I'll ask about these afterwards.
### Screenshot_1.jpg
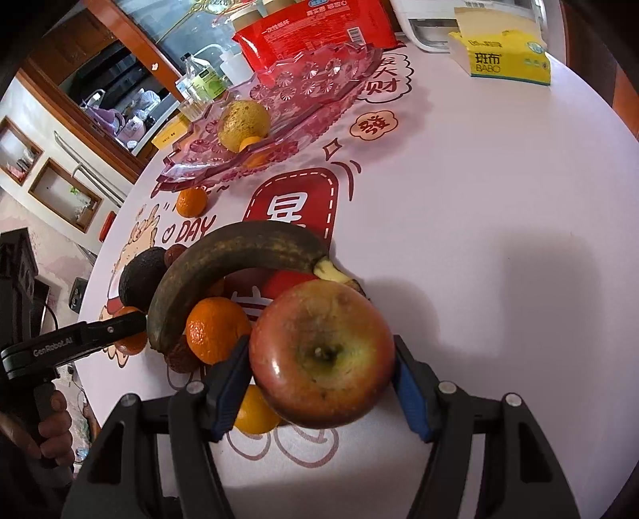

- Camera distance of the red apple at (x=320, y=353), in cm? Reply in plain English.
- The camera sees the red apple at (x=320, y=353) at a depth of 8.7 cm.
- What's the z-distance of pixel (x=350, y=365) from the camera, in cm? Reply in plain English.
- Pixel (x=350, y=365) lies at roughly 8.6 cm from the camera.
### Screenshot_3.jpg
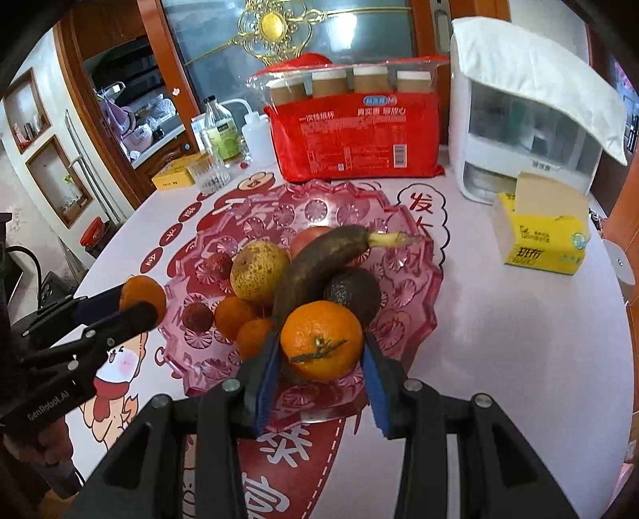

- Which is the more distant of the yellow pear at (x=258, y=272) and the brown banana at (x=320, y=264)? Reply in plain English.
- For the yellow pear at (x=258, y=272) versus the brown banana at (x=320, y=264), the deeper object is the yellow pear.
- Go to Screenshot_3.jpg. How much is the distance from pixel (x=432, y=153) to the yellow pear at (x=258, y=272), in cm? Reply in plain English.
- The vector from pixel (x=432, y=153) to the yellow pear at (x=258, y=272) has a length of 33.8 cm.
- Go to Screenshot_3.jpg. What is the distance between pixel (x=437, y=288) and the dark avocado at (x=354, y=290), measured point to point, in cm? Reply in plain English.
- Pixel (x=437, y=288) and the dark avocado at (x=354, y=290) sit about 6.7 cm from each other.
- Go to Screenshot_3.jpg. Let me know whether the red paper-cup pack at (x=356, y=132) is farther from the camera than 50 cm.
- No.
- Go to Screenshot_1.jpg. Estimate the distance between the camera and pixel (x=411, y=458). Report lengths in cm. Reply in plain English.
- As far as I can tell, pixel (x=411, y=458) is 9.5 cm from the camera.
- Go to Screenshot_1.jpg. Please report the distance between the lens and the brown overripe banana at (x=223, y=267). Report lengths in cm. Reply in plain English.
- The brown overripe banana at (x=223, y=267) sits 14.6 cm from the camera.
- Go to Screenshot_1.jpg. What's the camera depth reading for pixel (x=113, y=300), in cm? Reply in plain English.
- The camera depth at pixel (x=113, y=300) is 30.7 cm.
